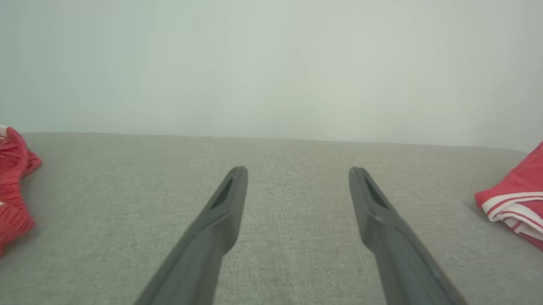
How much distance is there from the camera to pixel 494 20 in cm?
53.8

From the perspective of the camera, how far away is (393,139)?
637 millimetres

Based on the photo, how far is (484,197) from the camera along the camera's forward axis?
26.5 cm

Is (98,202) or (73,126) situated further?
(73,126)

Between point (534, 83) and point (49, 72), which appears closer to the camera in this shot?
point (49, 72)

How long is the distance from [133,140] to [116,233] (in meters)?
0.18

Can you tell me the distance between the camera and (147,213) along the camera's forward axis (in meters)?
0.22

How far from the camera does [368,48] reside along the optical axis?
53.0 cm

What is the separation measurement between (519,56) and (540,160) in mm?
508

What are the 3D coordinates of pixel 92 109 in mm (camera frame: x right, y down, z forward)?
(-345, -82, 508)

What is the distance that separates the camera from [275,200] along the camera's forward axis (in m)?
0.25

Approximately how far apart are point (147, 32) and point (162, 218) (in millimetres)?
385

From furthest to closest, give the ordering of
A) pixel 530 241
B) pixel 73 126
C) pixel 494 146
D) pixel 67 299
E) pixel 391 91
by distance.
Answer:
1. pixel 494 146
2. pixel 391 91
3. pixel 73 126
4. pixel 530 241
5. pixel 67 299

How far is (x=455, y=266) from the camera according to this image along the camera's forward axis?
7.71 inches

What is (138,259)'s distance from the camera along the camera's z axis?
18.2 centimetres

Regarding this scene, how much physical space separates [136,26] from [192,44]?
0.312ft

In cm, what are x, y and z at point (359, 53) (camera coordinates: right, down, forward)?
(18.7, -21.1, 53.2)

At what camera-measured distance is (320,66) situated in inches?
21.02

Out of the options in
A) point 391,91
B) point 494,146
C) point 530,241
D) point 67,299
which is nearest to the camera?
point 67,299

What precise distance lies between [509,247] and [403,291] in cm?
26.4

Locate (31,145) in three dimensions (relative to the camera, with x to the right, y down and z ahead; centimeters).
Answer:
(-30.0, -0.9, 32.4)

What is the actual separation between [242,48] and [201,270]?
49.2 cm

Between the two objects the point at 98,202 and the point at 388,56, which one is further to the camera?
the point at 388,56
